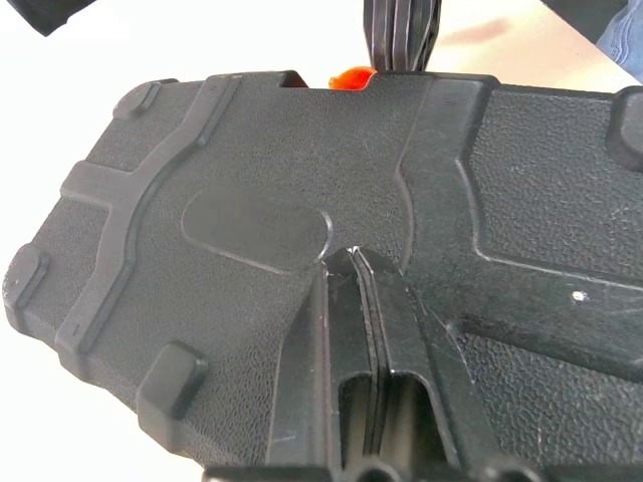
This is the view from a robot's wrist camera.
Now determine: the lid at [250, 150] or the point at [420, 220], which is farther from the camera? lid at [250, 150]
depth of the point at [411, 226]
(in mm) 113
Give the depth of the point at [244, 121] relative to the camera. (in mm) 164
